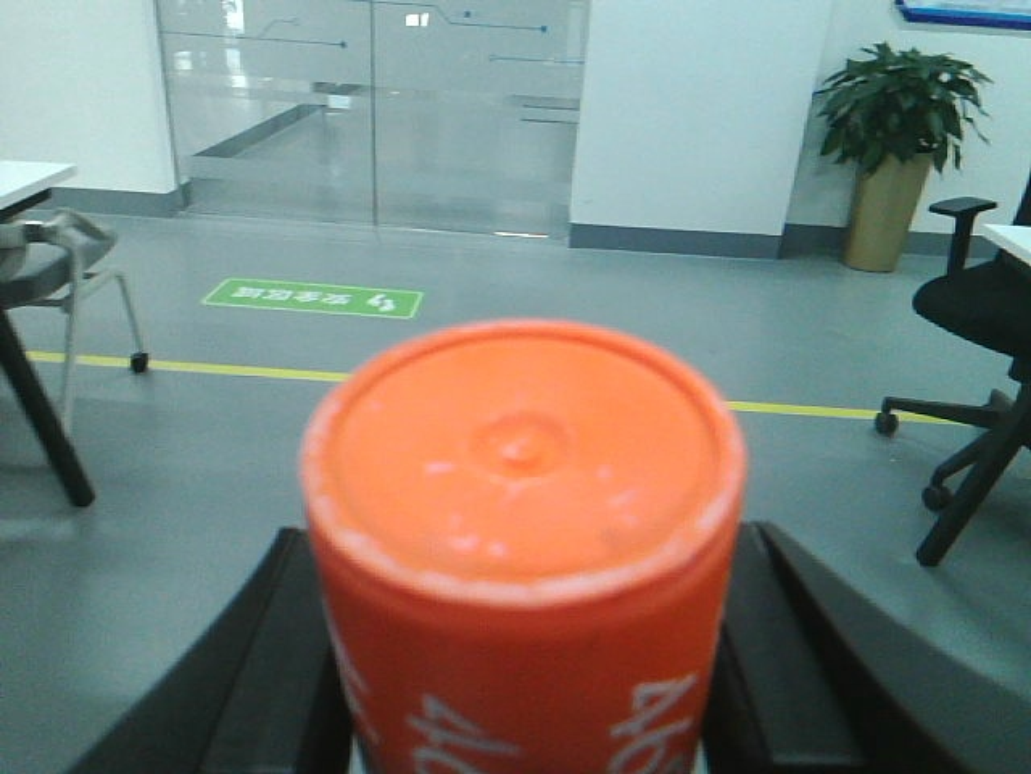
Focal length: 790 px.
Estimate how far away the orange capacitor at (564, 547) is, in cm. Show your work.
Real span ~ 4.1 cm
Endpoints: (311, 547), (733, 547)
Apparent span = 733 - 311 = 422 px
Distance from the camera = focal length * real span / apparent span = 790 * 4.1 / 422 = 7.7 cm
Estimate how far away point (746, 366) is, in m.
2.608
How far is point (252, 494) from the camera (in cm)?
180.2
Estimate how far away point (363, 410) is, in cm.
8.7
